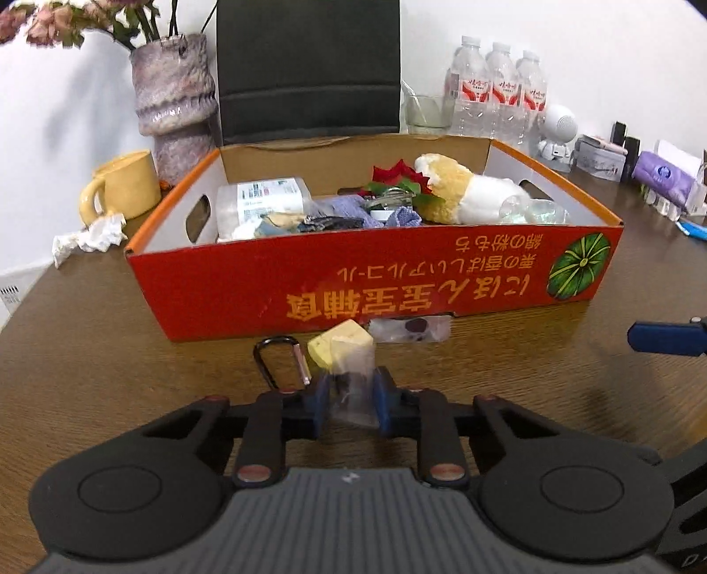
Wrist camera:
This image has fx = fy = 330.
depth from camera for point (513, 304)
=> Somewhere near 210 millimeters.
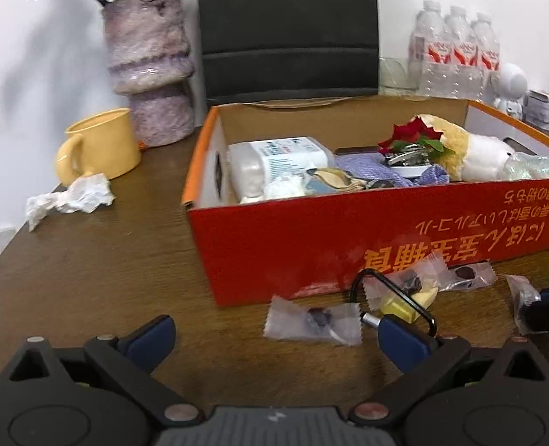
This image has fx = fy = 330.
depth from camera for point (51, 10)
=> Somewhere near 406 millimeters.
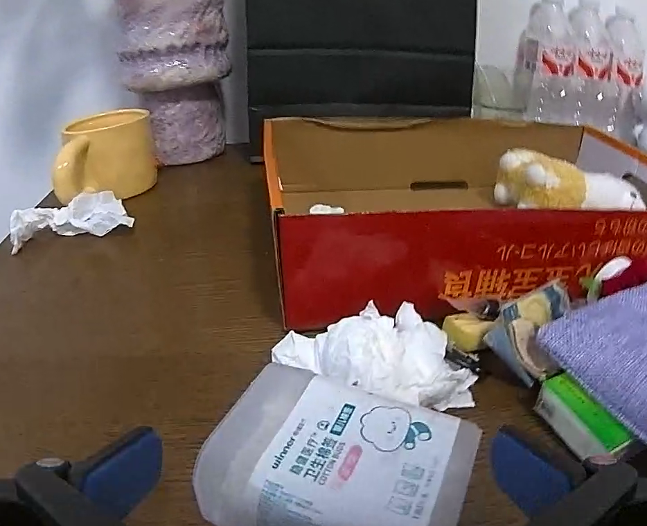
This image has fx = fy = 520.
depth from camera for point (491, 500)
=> Somewhere near 184 millimeters.
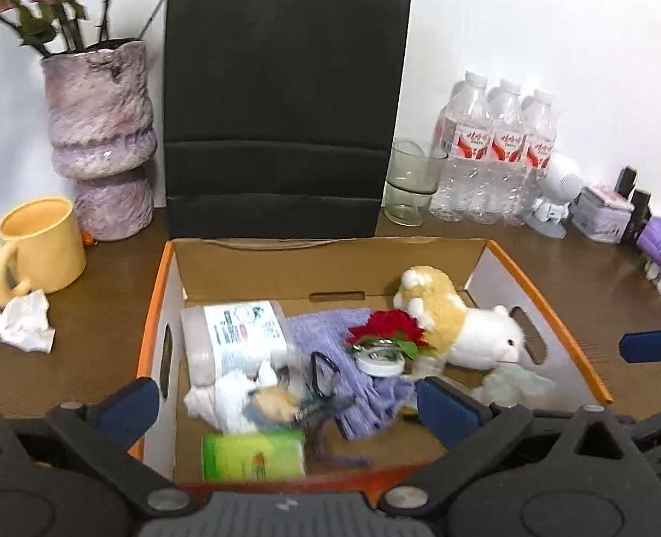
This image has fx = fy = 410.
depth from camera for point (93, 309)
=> Somewhere near 360 millimeters.
